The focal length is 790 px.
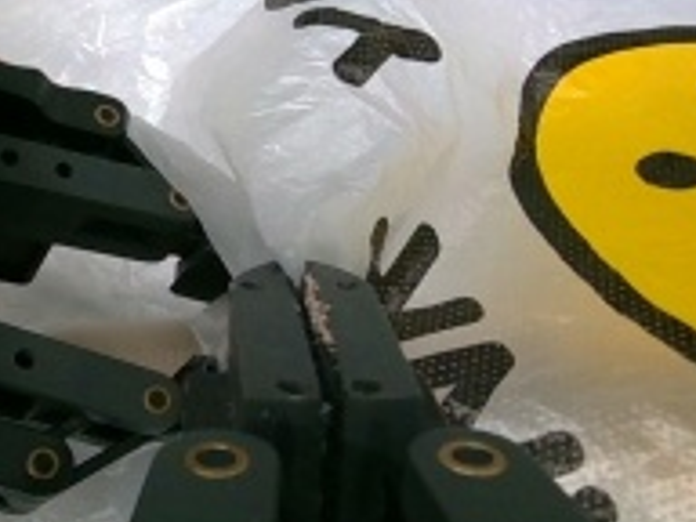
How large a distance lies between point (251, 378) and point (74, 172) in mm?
64

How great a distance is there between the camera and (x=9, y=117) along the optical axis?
0.14m

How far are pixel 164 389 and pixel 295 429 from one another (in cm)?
3.1

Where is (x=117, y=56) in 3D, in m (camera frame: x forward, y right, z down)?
(0.240, -0.073, -0.065)

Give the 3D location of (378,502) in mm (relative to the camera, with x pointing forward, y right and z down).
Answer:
(98, 3, 29)

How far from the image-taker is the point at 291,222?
143mm

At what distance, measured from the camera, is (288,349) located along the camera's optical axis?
110 millimetres

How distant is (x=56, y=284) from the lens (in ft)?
0.65

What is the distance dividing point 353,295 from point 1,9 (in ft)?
0.66

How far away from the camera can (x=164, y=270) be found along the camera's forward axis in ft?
0.65

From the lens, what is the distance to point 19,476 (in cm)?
9.6

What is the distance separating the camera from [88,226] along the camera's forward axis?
0.15 m

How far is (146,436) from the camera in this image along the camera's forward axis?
0.12 metres

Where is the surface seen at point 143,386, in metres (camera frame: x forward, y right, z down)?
(0.118, -0.032, 0.019)

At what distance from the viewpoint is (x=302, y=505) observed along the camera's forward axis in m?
0.10
